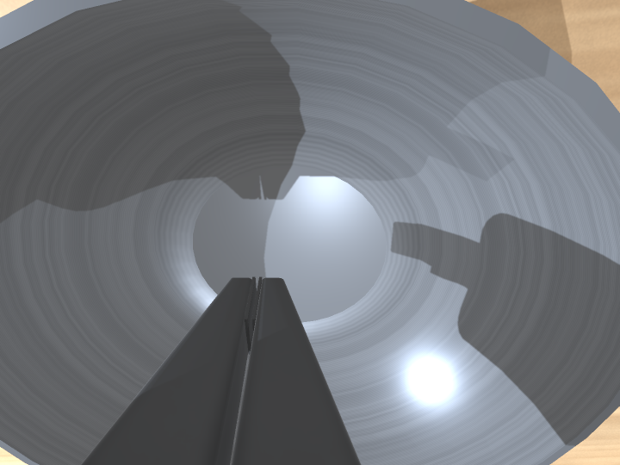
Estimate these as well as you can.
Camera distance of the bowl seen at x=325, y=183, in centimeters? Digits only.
12.6
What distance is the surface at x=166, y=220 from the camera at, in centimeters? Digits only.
13.2
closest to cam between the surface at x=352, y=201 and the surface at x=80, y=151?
surface at x=80, y=151
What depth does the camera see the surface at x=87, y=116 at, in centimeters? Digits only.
8.8
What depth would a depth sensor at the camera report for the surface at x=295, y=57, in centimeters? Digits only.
8.3
